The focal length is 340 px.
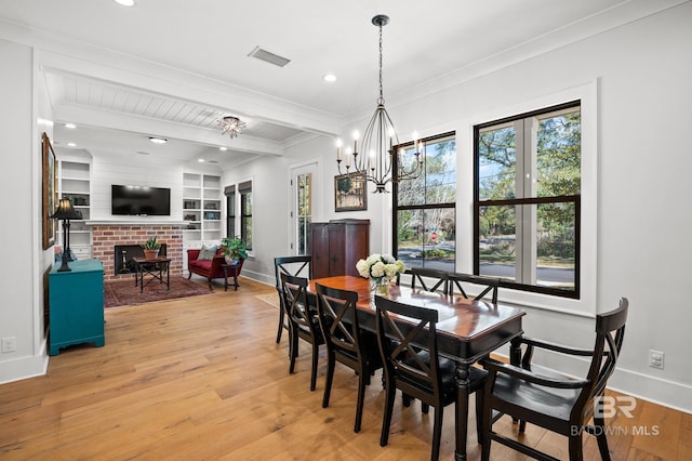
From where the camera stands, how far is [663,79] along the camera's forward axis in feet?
7.86

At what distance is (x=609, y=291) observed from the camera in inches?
104

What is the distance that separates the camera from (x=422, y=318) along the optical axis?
171cm

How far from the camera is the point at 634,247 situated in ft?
8.28

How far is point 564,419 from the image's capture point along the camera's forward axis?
1497mm

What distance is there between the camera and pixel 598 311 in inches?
105

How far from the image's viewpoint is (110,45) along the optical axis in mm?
3059

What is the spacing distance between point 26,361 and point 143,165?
6.50 metres

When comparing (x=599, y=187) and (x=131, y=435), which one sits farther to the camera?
(x=599, y=187)

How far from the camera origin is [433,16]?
262 cm

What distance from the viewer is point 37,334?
288 cm

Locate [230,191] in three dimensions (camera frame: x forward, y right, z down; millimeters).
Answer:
(8844, -3026, -1037)

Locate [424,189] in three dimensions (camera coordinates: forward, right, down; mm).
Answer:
(4086, 952, -492)

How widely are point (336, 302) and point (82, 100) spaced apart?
439 centimetres

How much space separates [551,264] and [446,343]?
1.84 meters

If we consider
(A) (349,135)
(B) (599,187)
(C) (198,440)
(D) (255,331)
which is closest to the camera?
(C) (198,440)

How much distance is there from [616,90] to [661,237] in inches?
45.4

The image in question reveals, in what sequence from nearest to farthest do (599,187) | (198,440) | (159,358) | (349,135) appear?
1. (198,440)
2. (599,187)
3. (159,358)
4. (349,135)

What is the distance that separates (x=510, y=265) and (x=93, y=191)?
866 centimetres

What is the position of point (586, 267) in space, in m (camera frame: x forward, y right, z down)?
(2.73, 1.95, 0.30)

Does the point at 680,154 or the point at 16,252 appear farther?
the point at 16,252

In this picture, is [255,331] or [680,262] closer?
[680,262]

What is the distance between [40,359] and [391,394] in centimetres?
306
